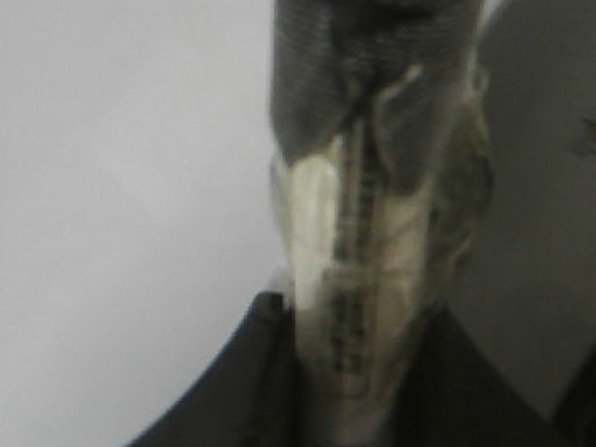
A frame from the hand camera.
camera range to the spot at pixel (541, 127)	97.5 centimeters.
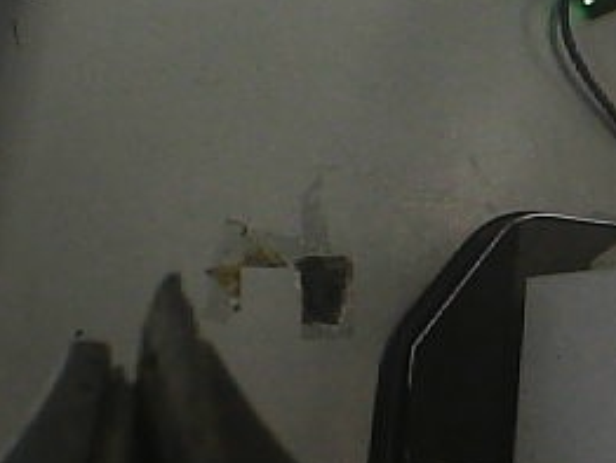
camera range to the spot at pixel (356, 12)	113.4 centimeters.
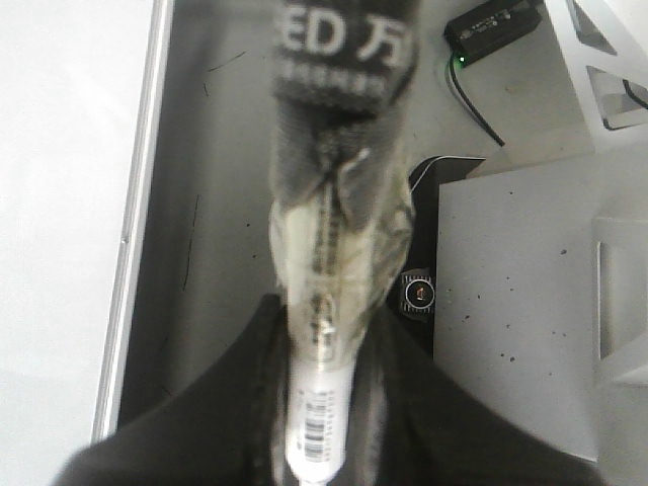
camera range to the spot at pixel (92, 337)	35.0 centimeters.
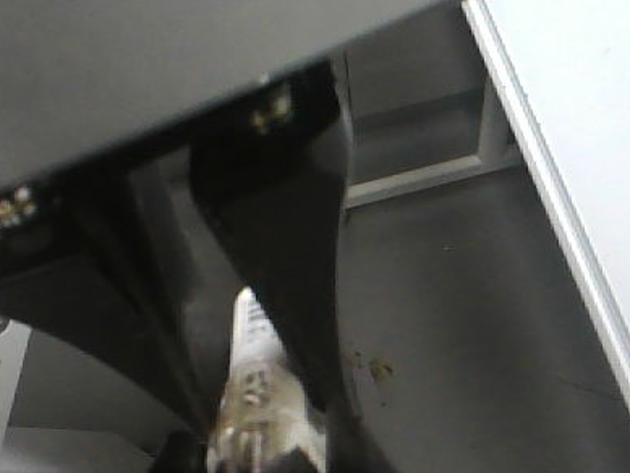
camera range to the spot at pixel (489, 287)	118.4 centimeters.
